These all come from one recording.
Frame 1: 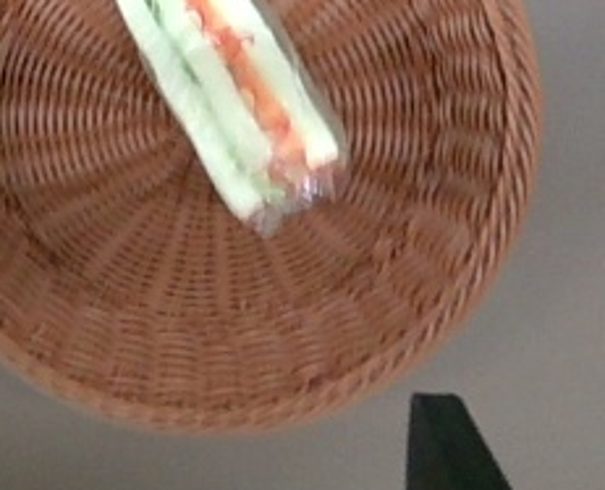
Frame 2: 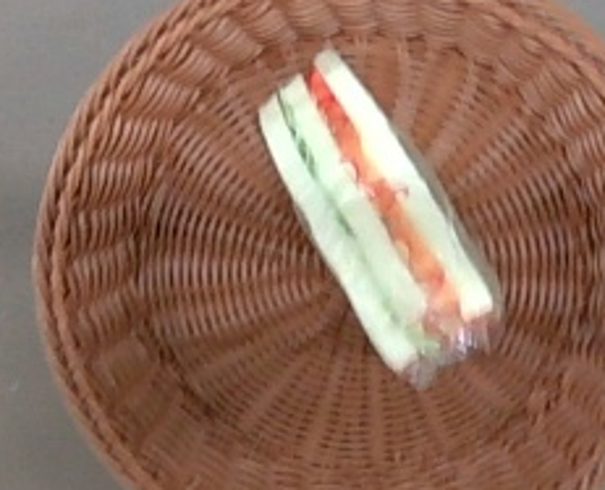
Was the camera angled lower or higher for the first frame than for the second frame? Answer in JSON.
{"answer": "lower"}
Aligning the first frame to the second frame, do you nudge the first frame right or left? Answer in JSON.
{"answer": "right"}
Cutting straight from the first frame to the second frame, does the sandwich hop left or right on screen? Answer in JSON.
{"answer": "right"}
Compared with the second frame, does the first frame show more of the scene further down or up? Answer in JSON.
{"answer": "down"}
